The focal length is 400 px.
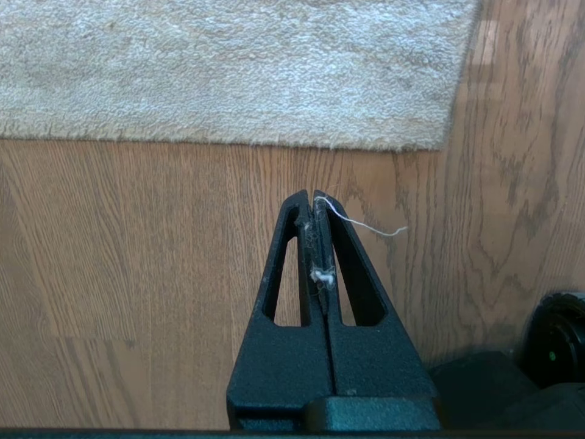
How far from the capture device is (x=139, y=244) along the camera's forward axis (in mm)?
477

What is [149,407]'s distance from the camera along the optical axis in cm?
59.1

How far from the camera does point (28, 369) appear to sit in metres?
0.571

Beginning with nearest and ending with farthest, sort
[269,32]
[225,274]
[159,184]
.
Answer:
[269,32] → [159,184] → [225,274]

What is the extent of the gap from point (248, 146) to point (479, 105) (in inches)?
9.62

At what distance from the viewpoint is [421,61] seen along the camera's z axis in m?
0.379

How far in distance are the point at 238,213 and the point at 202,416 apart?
34.8cm

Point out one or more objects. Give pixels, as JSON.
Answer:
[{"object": "thin thread", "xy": [367, 226]}]

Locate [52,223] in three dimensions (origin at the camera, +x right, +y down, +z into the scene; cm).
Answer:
(-29.6, 0.5, 46.8)

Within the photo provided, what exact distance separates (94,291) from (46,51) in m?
0.292

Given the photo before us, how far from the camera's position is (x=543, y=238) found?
0.473m

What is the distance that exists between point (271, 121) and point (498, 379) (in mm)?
380

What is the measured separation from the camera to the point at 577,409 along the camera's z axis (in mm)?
319

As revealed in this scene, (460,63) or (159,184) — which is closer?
(460,63)

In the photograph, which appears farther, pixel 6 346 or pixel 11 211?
pixel 6 346

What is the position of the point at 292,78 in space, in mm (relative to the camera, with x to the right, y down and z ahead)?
(-1, -138, 389)

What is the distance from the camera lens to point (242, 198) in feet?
1.487

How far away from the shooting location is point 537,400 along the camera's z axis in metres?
0.338
